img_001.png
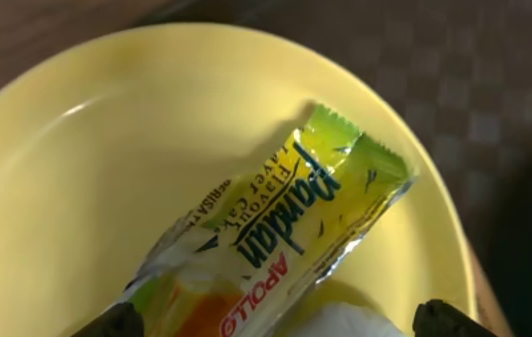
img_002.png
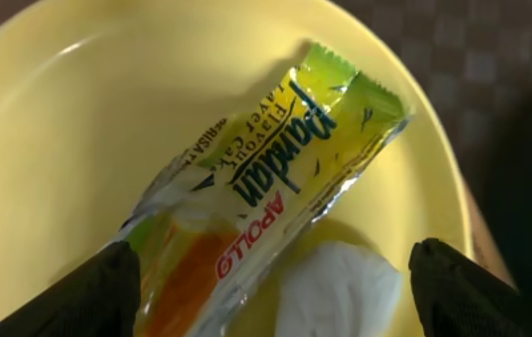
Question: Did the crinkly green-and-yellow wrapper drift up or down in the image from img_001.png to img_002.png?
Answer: Up

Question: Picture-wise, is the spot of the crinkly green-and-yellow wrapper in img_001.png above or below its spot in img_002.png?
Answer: Below

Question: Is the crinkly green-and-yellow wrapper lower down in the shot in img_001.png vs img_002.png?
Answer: Yes

